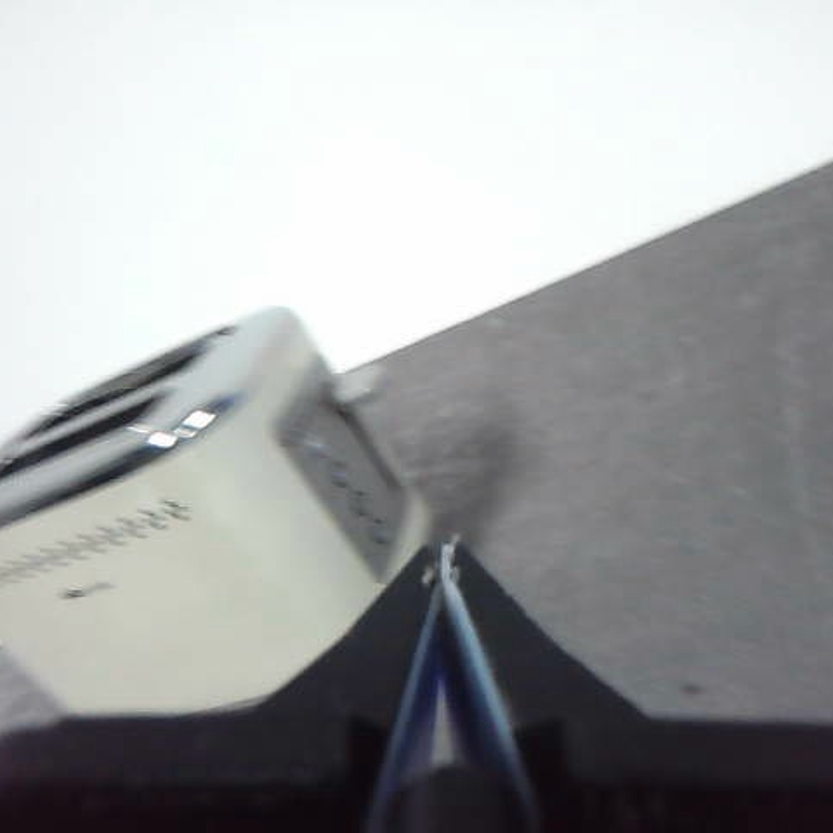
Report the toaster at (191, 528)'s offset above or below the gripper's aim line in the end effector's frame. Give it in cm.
down 11.1 centimetres
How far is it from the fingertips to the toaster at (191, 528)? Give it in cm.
~27.2 centimetres
